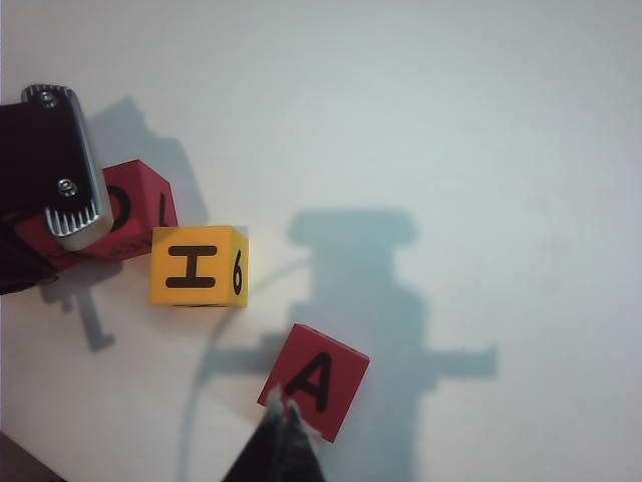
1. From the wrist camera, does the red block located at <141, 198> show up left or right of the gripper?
left
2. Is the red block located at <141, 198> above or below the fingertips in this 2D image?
above
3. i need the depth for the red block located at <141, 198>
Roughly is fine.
0.30 m
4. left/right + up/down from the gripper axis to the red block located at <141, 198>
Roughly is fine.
0.11 m left, then 0.05 m down
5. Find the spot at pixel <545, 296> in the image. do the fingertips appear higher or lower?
lower
